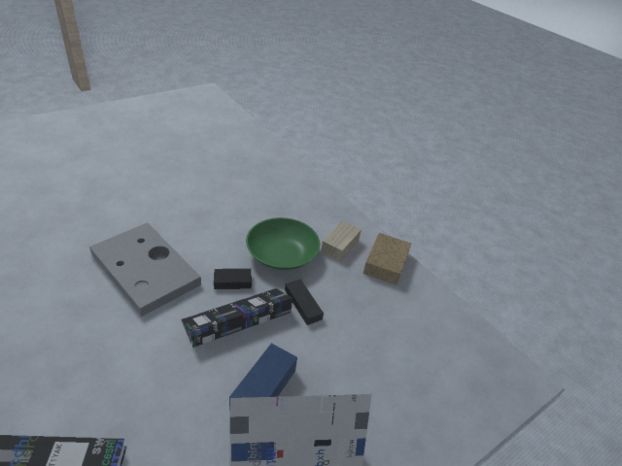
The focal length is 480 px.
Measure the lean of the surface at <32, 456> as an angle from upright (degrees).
90
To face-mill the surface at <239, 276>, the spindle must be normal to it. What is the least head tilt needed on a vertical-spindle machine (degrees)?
0
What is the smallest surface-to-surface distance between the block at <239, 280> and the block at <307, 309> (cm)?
5.1
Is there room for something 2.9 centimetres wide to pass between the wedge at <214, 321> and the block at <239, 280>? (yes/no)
no
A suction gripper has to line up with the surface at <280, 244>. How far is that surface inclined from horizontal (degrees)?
1
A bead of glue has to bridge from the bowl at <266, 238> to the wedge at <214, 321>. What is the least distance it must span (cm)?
2.9
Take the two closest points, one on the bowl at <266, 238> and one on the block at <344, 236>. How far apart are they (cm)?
0.6
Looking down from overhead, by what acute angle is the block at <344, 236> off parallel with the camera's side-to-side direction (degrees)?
58
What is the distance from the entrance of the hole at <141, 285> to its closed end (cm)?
0.3
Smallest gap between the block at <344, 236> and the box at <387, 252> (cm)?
3.0
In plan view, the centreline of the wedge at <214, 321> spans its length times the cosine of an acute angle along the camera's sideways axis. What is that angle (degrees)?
29
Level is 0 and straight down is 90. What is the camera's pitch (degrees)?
41
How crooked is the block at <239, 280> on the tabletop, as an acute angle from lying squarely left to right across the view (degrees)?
6
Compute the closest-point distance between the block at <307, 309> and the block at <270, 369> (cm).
7.4
